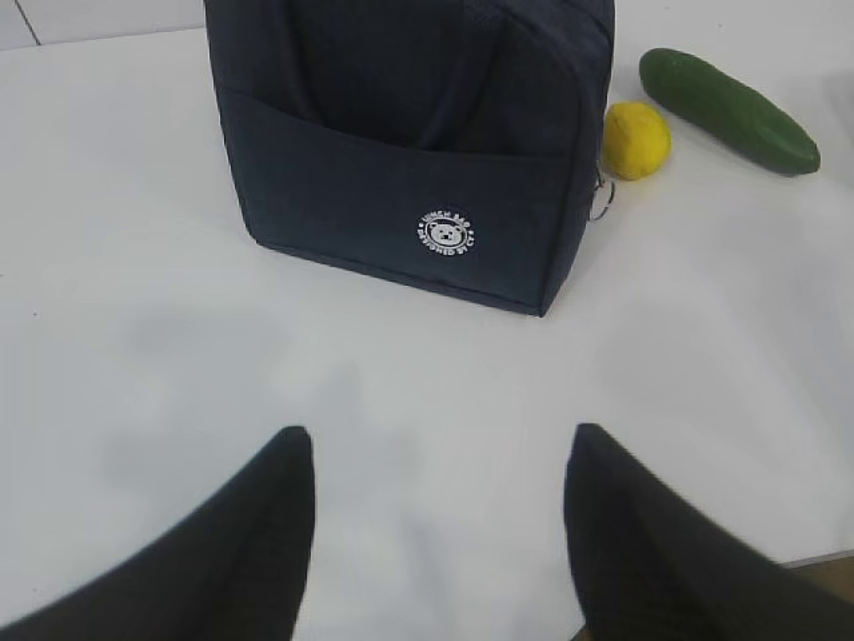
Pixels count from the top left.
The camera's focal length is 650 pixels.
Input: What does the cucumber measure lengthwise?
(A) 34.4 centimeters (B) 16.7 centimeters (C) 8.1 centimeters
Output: (B) 16.7 centimeters
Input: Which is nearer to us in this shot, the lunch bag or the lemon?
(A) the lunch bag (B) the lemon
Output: (A) the lunch bag
